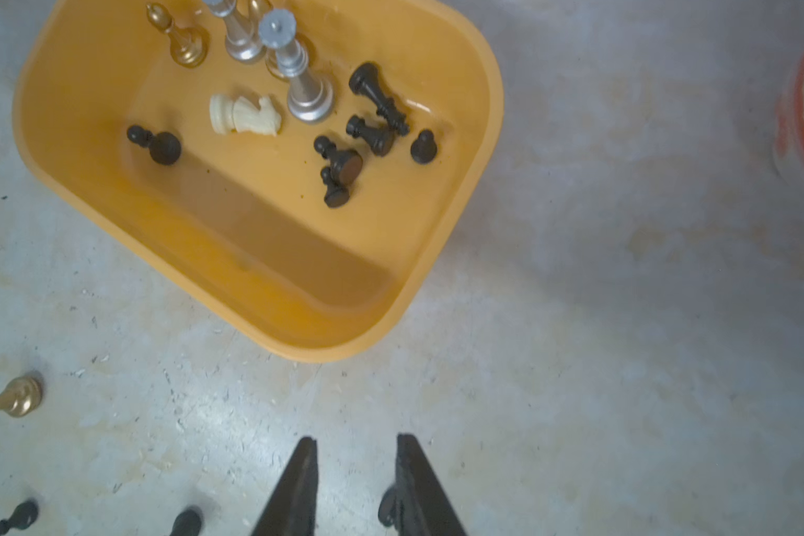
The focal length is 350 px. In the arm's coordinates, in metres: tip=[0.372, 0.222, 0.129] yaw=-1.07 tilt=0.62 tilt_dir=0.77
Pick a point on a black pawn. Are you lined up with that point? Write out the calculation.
Black pawn: at (345, 159)
Where the gripper would land, going straight down: (396, 356)
Error right in the image ≈ -0.026 m
Error up in the image ≈ 0.105 m
Image right, in the arm's axes = (cos(yaw), sin(yaw)) = (cos(-1.07), sin(-1.07)) = (0.480, -0.877)
Image up, in the arm's axes = (-sin(yaw), cos(yaw)) = (0.877, 0.480)
Move = error right · image right + error up · image up = -0.026 · (0.480, -0.877) + 0.105 · (0.877, 0.480) = (0.080, 0.073) m
Goal = tip + move = (0.372, 0.222) + (0.080, 0.073) = (0.452, 0.295) m
Length of the move = √(0.080² + 0.073²) = 0.108 m
Lined up (within 0.02 m)? 0.108 ≥ 0.02, so no
